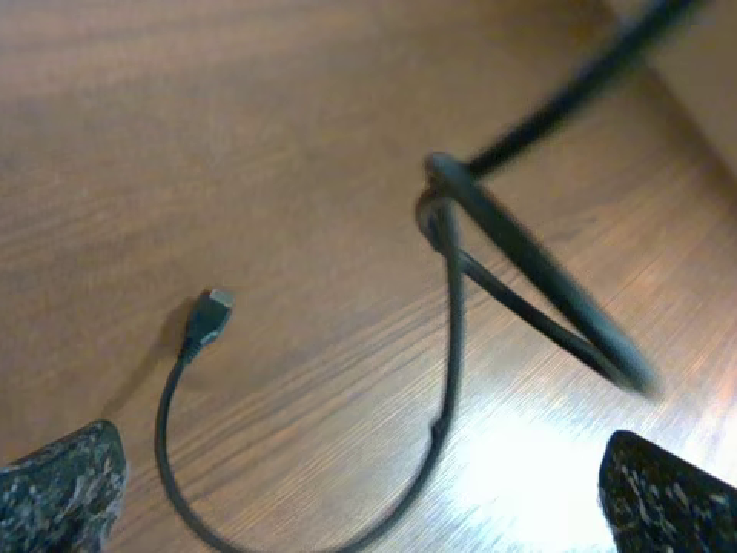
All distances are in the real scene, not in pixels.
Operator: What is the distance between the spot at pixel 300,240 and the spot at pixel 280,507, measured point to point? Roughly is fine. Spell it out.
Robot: Eighteen centimetres.
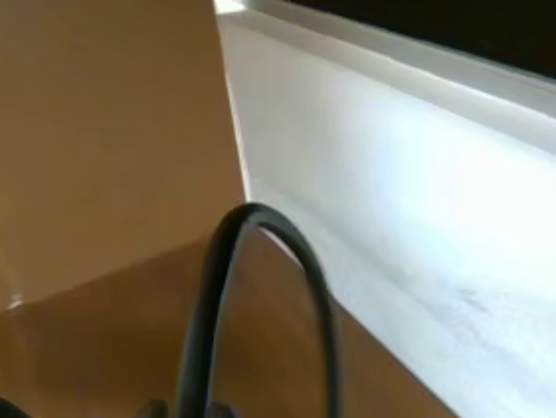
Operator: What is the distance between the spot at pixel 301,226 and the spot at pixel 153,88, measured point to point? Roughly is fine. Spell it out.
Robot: Thirty centimetres.
